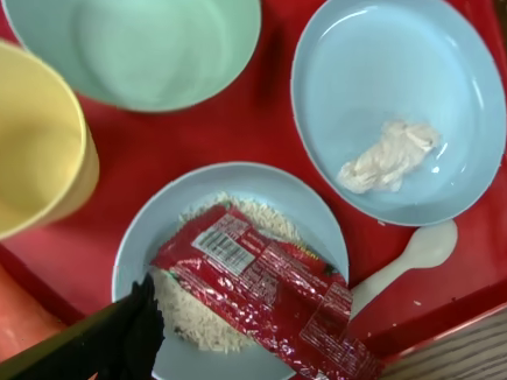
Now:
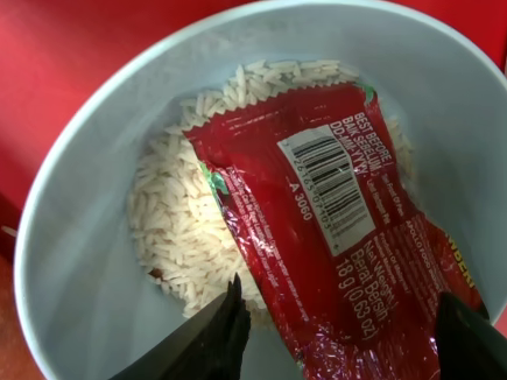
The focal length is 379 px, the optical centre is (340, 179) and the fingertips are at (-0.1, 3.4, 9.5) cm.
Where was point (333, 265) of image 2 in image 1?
[239, 280]
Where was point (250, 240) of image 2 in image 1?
[198, 291]
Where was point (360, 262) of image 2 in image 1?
[251, 273]
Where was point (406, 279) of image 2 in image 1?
[281, 271]
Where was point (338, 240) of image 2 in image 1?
[237, 268]
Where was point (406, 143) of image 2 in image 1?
[277, 213]
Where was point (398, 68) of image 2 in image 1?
[247, 183]
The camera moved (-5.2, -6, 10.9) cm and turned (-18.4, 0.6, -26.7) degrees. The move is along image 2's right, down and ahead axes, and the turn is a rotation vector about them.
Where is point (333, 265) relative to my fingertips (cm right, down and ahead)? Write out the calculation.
Match in image 1: (239, 280)
Lens distortion: small
Without the rotation = (239, 280) rotated by (18.4, -0.6, 26.7) degrees = (230, 104)
Disparity in y = 104 - 265 = -161 px
Pixels from centre = 104 - 179 = -75 px
Depth = (focal length * move down - pixels from centre * move ahead) / disparity = (379 * (-6) - (-75) * 10.9) / (-161) = (-2274 - (-817.5)) / (-161) = -1456.5 / (-161) = 9.0 cm
Right of the camera = (x - centre x) * depth / focal length = (333 - 340) * 9.0 / 379 = -0.2 cm
Down from the camera = (y - centre y) * depth / focal length = (265 - 179) * 9.0 / 379 = 2.0 cm
Offset = (right, down, depth) - fingertips = (-0.2, 2.0, 9.0) - (-0.1, 3.4, 9.5) = (-0.1, -1.4, -0.5) cm
Between the fingers? maybe
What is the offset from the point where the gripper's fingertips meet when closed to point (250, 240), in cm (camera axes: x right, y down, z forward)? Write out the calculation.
Match in image 1: (198, 291)
Lens distortion: small
Without the rotation = (198, 291) rotated by (18.4, -0.6, 26.7) degrees = (188, 96)
Disparity in y = 96 - 240 = -144 px
Pixels from centre = 96 - 179 = -83 px
Depth = (focal length * move down - pixels from centre * move ahead) / disparity = (379 * (-6) - (-83) * 10.9) / (-144) = (-2274 - (-904.7)) / (-144) = -1369.3 / (-144) = 9.5 cm
Right of the camera = (x - centre x) * depth / focal length = (250 - 340) * 9.5 / 379 = -2.3 cm
Down from the camera = (y - centre y) * depth / focal length = (240 - 179) * 9.5 / 379 = 1.5 cm
Offset = (right, down, depth) - fingertips = (-2.3, 1.5, 9.5) - (-0.1, 3.4, 9.5) = (-2.2, -1.9, 0.0) cm
Between the fingers? maybe
